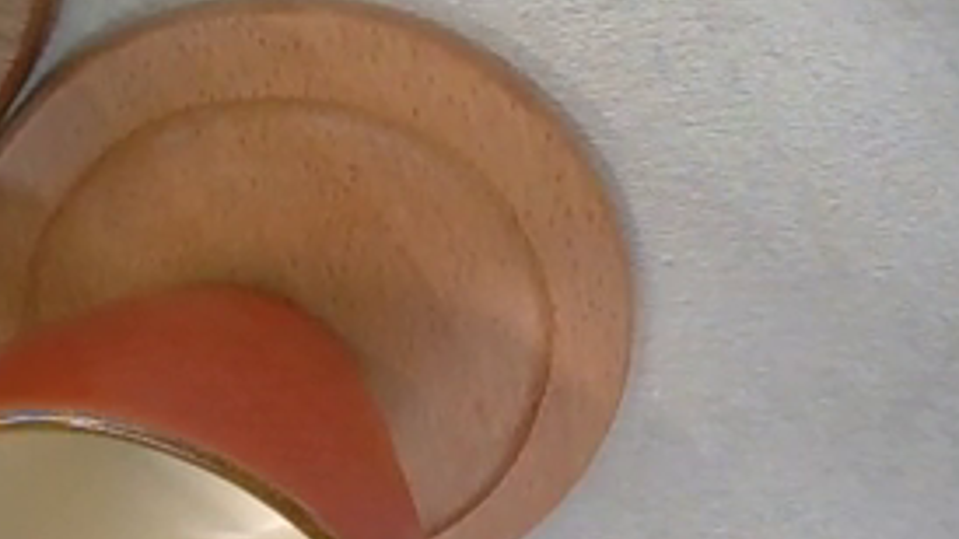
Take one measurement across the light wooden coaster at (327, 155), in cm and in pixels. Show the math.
Physical size: about 8.4 cm
Edge pixels: (26, 111), (622, 389)
Apparent size = sqrt((622 - 26)^2 + (389 - 111)^2) = 658 px
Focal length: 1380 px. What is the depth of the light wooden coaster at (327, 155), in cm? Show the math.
Depth = focal length * physical size / apparent size = 1380 * 8.4 / 658 = 17.6 cm
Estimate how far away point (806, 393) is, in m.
0.20
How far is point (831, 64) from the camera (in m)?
0.17
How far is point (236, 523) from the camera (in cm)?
18.3
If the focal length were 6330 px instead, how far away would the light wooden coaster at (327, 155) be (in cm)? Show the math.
Depth = focal length * physical size / apparent size = 6330 * 8.4 / 658 = 80.8 cm
